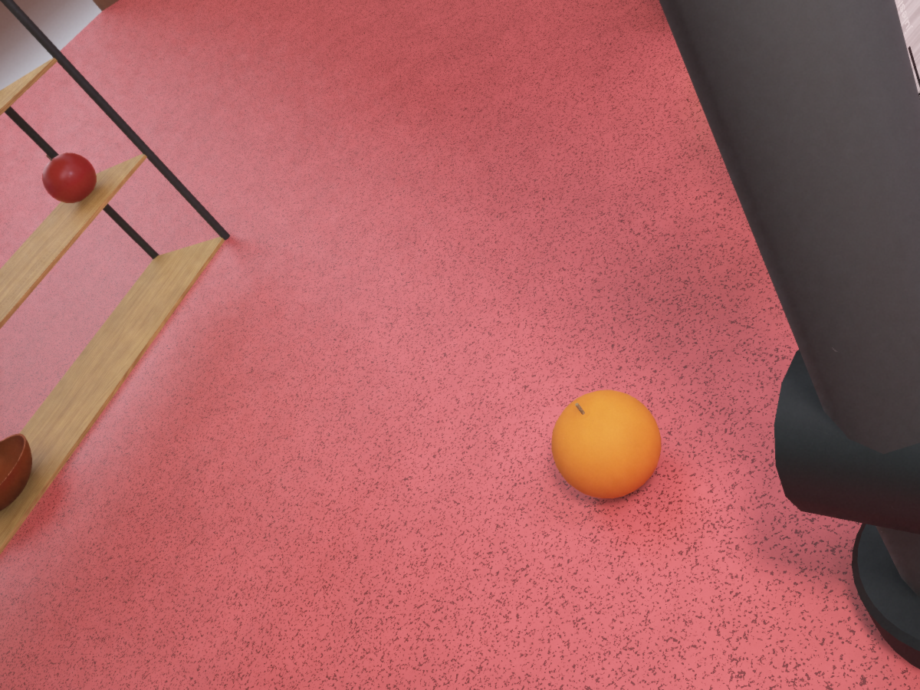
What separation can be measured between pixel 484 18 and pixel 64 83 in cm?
308.5

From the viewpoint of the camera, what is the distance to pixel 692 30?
0.903 feet

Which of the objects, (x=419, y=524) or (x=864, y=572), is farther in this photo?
(x=419, y=524)

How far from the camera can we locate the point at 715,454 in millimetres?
621

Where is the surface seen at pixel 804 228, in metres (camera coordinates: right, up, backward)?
(0.118, 0.040, -0.304)

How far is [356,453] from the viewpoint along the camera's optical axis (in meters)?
0.853

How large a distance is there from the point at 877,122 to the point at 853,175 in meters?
0.018

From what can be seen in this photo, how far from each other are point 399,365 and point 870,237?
651mm

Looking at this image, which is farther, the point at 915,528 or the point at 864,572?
the point at 864,572

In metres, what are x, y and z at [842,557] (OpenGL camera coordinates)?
(0.224, -0.124, -0.521)

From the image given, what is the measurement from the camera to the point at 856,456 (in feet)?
1.224

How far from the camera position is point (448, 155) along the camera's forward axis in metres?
1.204

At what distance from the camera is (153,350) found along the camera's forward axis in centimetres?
130.1

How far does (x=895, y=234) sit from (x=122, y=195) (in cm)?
197.3

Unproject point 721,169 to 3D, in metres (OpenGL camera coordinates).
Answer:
(0.248, 0.167, -0.845)

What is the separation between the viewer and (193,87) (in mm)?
2396

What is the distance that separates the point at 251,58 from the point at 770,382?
1.931 metres

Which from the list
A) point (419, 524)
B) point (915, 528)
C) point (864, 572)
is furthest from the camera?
point (419, 524)

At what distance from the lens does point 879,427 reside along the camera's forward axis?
355mm

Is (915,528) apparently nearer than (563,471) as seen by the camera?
Yes

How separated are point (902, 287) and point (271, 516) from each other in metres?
0.670

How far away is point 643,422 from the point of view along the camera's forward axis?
1.993 ft

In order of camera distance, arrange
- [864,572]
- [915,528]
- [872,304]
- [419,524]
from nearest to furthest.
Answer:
[872,304] → [915,528] → [864,572] → [419,524]
